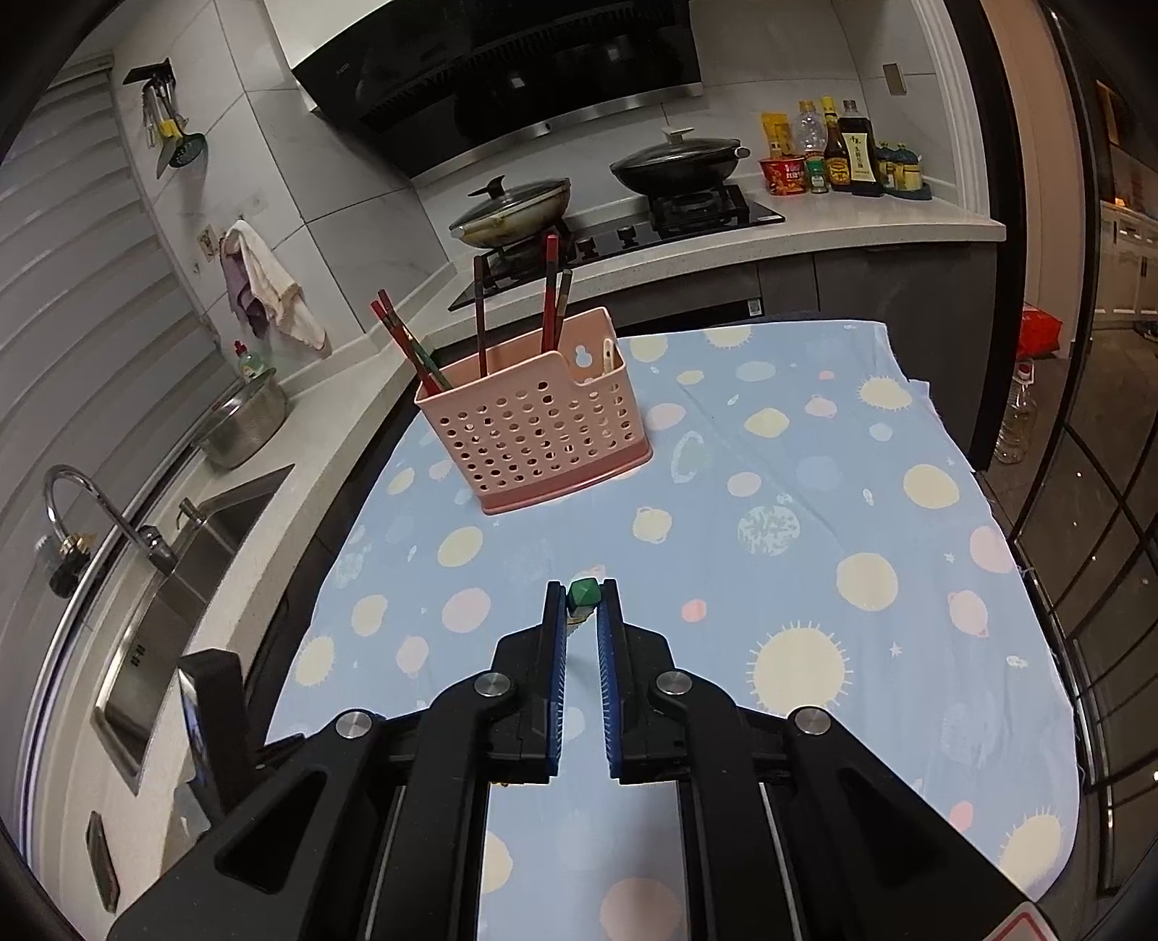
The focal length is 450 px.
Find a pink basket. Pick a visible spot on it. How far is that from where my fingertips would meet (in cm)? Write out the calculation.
Where the fingertips would meet: at (585, 610), depth: about 12.9 cm
Pink basket: at (533, 433), depth: about 40.2 cm
Ahead = object depth - fingertip depth = 40.2 - 12.9 = 27.3 cm
Right of the fingertips: about -4.5 cm
Down from the fingertips: about -8.5 cm
Total distance = sqrt(ahead^2 + right^2 + down^2) = sqrt(27.3^2 + (-4.5)^2 + (-8.5)^2) = 28.9 cm
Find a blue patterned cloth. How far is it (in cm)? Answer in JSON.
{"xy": [805, 534], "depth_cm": 31.9}
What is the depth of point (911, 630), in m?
0.23
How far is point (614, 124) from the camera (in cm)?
97.4
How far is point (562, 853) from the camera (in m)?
0.21
